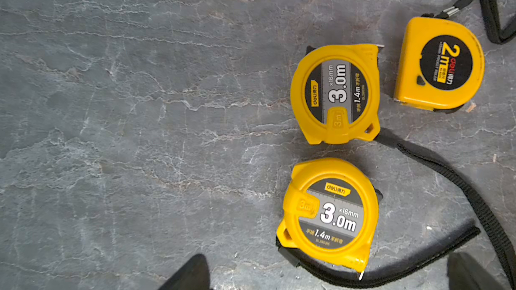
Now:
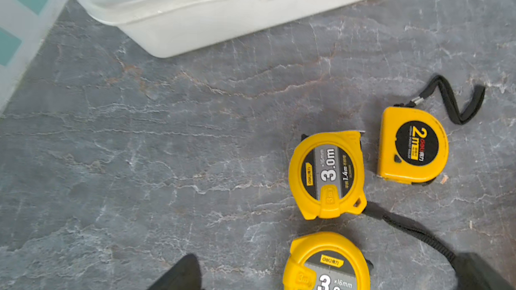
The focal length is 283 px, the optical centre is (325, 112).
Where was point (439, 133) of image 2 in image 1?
[474, 51]
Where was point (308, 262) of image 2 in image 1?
[311, 189]
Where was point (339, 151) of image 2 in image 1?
[352, 68]
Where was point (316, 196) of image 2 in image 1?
[323, 119]
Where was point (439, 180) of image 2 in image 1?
[465, 108]
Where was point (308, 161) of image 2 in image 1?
[313, 78]
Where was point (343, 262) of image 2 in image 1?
[350, 191]
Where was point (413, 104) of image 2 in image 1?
[445, 15]
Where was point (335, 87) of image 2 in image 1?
out of view
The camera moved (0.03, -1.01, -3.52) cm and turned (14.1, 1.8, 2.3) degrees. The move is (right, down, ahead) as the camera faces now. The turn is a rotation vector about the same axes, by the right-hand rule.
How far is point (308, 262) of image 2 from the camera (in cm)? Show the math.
Match in image 1: (311, 189)
Lens distortion: small, but non-square pixels can throw off triangulation
Depth by eye ≈ 19.1 cm
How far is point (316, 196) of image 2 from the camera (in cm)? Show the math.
Match in image 1: (323, 119)
Lens distortion: small, but non-square pixels can throw off triangulation
Depth by eye ≈ 20.4 cm
